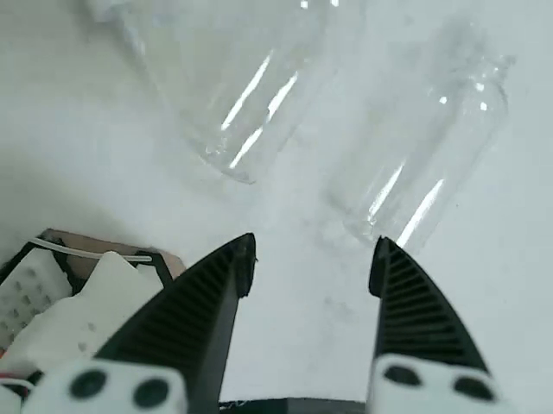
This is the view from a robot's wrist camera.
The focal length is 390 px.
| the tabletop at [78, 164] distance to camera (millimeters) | 212 |
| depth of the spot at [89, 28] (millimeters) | 189 |
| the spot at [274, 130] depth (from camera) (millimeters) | 211 |
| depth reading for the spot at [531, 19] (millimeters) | 200 |
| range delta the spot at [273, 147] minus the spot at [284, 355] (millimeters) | -55 |
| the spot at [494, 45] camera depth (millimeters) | 203 |
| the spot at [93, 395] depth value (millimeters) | 70 |
